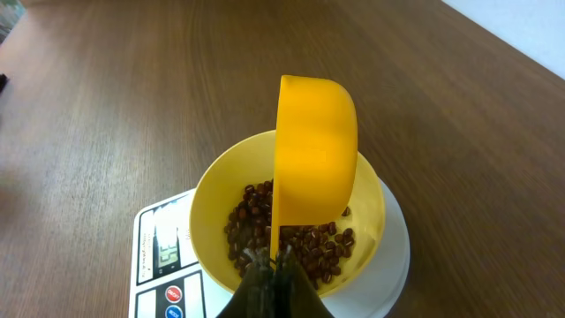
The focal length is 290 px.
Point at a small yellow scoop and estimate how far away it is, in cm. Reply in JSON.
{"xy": [316, 119], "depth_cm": 10.0}
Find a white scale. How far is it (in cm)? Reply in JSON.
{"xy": [175, 291], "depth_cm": 21.5}
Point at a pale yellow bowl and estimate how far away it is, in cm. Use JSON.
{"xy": [242, 168], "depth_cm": 21.7}
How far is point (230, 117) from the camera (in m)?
0.359
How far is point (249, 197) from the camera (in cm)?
21.9
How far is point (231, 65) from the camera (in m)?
0.431
